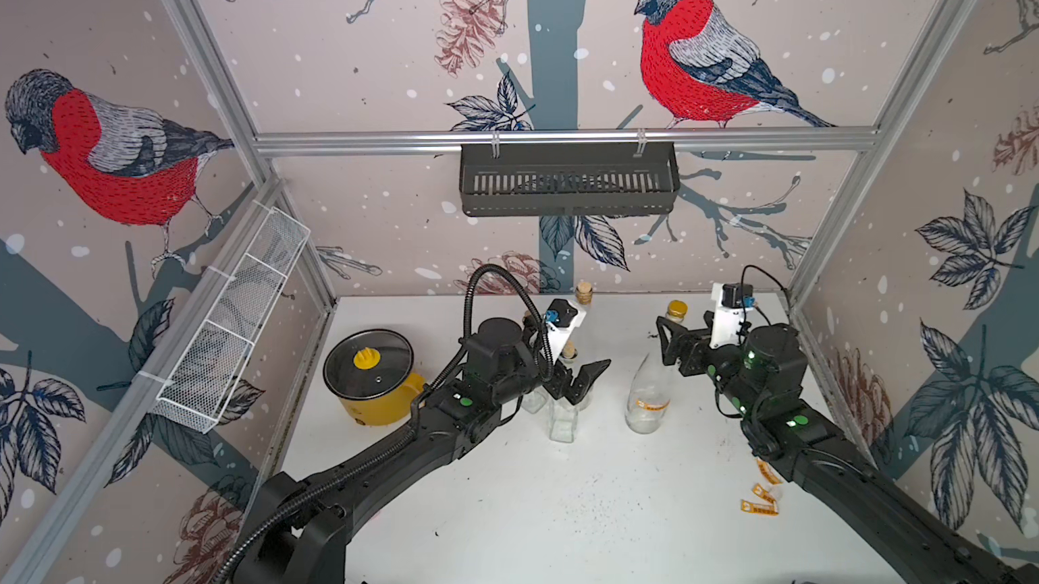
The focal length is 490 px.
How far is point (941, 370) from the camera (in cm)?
79.3
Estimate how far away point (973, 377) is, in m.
0.729
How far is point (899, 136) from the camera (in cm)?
91.5
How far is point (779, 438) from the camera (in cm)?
57.0
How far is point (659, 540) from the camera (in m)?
0.856
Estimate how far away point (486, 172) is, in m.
0.955
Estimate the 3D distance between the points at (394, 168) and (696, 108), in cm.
61.2
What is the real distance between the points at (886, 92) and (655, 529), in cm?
89.4
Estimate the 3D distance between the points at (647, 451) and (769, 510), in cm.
23.4
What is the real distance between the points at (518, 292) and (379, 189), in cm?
57.8
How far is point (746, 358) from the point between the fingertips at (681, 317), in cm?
19.3
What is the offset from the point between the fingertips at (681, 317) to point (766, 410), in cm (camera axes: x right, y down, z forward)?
4.9, 12.0, -18.4
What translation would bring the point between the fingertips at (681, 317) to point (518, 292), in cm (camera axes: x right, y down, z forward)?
-25.5, -2.8, -14.2
